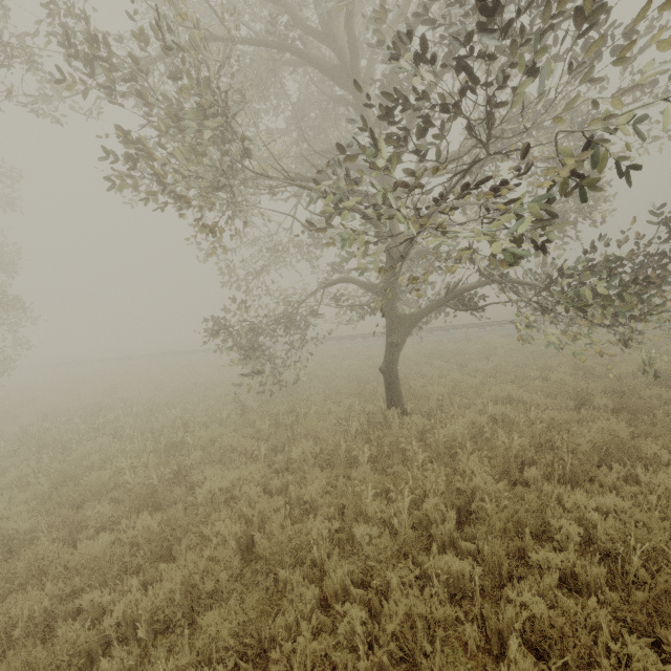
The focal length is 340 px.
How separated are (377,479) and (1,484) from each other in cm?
839

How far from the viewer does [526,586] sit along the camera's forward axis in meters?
3.48

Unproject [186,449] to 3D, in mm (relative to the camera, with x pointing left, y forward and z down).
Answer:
(3820, 8578, 2909)

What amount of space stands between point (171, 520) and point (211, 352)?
24382 mm

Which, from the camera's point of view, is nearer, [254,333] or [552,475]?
[552,475]

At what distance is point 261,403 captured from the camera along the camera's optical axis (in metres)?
11.0

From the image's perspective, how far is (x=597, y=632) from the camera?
3049 millimetres

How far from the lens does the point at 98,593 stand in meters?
4.10

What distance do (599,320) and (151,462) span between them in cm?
953

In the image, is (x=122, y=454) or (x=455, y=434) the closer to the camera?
(x=455, y=434)

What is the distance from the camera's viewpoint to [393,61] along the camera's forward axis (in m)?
3.16

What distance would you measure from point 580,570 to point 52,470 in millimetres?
9501

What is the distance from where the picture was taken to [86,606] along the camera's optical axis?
4.05m

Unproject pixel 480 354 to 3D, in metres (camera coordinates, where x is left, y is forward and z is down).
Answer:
(-6.05, 13.98, 0.81)

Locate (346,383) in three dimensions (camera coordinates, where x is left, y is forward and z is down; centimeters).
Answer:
(-43, 1312, 187)

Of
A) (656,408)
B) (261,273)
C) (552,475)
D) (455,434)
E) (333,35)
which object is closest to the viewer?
(552,475)

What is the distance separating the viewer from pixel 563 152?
3.16 m

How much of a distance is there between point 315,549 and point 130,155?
6.33 meters

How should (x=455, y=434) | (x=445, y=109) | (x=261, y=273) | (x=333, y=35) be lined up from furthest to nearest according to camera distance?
(x=261, y=273) > (x=333, y=35) > (x=455, y=434) > (x=445, y=109)

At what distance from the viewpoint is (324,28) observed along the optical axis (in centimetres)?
802

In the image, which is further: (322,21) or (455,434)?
(322,21)

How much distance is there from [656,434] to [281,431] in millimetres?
7250
